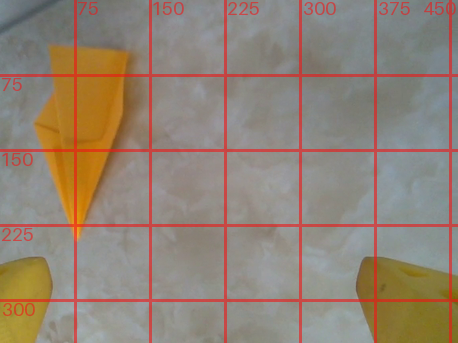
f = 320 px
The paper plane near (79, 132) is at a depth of 31.3 cm.
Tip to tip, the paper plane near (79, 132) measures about 16.0 cm.
